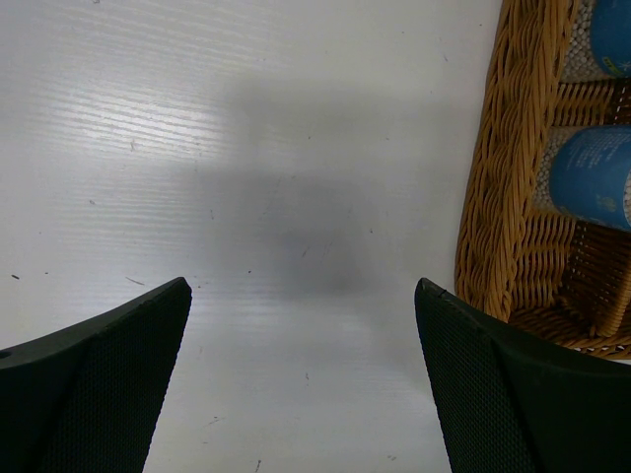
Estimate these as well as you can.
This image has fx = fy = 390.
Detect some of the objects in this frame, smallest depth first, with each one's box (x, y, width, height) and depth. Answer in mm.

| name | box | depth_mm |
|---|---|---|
| clear container blue label | [549, 125, 82, 106] | 212 |
| brown wicker basket | [456, 0, 175, 359] | 315 |

